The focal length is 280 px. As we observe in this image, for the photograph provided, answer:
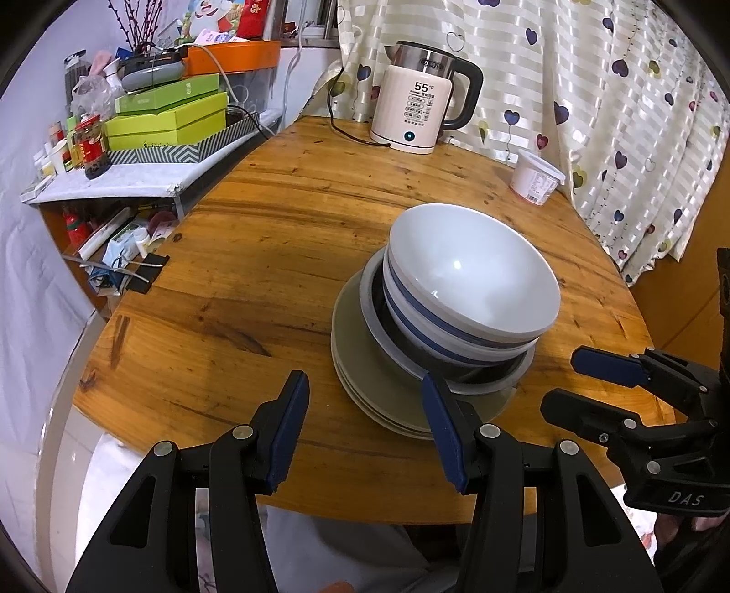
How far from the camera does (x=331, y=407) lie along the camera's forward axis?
183 mm

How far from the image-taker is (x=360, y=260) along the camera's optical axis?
277 mm

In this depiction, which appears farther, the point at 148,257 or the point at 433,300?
the point at 148,257

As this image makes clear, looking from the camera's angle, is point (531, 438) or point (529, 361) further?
point (531, 438)

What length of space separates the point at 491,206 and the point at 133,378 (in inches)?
20.74

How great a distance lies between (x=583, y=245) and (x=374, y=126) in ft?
1.652

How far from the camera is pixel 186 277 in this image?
229mm

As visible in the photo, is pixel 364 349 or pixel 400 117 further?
pixel 400 117

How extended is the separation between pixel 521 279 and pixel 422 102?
0.449m

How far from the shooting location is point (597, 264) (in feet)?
1.318

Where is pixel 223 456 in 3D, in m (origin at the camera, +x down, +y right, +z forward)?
(0.042, -0.038, 0.062)

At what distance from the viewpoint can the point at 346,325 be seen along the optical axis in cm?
18.7

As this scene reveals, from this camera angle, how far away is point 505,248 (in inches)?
6.95

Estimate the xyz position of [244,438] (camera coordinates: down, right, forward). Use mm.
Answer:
(39, -35, 71)

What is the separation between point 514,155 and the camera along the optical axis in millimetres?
649

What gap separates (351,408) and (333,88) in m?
0.767

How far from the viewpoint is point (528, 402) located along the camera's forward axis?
0.206 m
